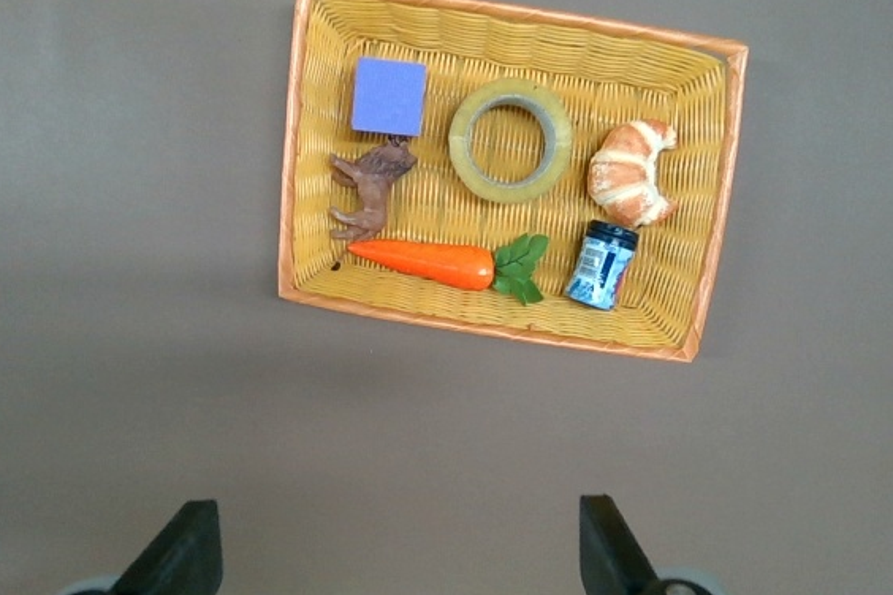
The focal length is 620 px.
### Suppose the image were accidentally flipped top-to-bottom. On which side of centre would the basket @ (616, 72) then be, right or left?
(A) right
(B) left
A

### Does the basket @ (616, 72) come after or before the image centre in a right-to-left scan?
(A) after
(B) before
B

